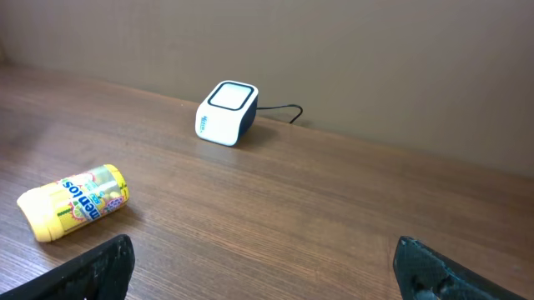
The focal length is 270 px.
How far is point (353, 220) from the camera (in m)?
0.369
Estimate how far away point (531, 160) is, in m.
0.519
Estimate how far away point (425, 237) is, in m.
0.355
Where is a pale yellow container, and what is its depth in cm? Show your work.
Location: (62, 205)
Edges: (64, 178), (86, 224)
Span in the image = √((86 - 64)² + (224 - 178)²) = 51 px
Physical span ≈ 5.4 cm
Depth = focal length × physical span / span in the image = 270 × 5.4 / 51 = 28.6 cm
